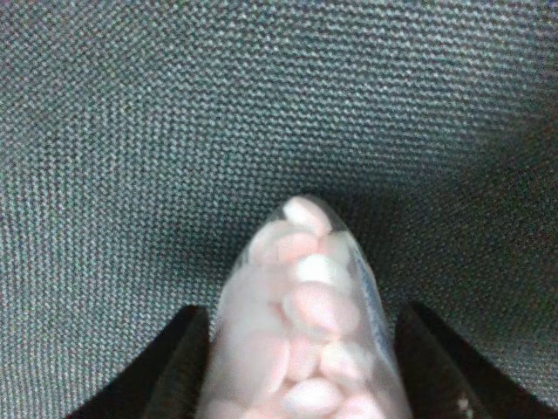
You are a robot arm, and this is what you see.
[request] Which has the larger distance to the camera, pixel [114, 320] or pixel [479, 41]?
[reply] Pixel [114, 320].
[request] If I'm looking through this camera, how far away is pixel [368, 250]?
[reply] 13.0 cm.
[request] Pixel [180, 302] — depth?
[reply] 13.8 cm.
[request] Which one is farther, camera-wise: pixel [520, 133] or pixel [375, 354]?
[reply] Pixel [520, 133].
[request] What depth does the camera see pixel [168, 241] at?
[reply] 12.9 cm.
